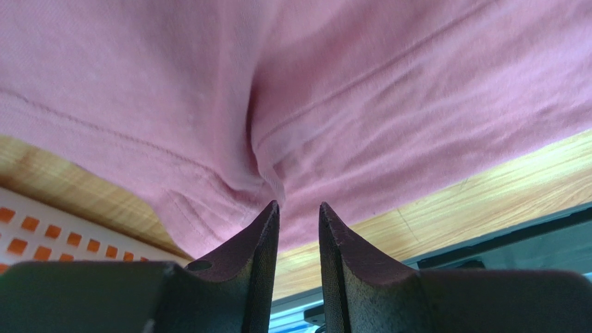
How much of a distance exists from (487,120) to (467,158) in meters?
0.023

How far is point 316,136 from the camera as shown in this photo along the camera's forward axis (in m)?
0.141

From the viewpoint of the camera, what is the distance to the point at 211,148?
5.46 inches

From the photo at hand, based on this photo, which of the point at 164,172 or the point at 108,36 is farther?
the point at 164,172

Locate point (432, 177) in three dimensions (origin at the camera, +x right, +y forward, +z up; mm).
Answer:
(72, 164, -4)

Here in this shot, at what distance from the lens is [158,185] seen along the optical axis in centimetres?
15.2

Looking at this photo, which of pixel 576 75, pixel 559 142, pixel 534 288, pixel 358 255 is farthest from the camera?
pixel 559 142

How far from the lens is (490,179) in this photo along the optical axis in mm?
184

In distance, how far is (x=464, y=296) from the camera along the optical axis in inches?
1.20

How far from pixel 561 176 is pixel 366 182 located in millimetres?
129

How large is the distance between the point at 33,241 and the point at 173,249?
0.086m

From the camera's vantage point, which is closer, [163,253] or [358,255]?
[358,255]

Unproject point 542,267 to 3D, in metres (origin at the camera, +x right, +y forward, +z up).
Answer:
(0.229, 0.281, -0.092)

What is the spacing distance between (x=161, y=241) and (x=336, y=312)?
181 mm

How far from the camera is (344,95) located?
0.122 meters

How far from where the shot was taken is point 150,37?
10.1 centimetres

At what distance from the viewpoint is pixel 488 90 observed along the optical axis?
0.420 feet

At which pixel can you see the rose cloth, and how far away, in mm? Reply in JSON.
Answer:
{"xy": [348, 90], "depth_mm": 121}
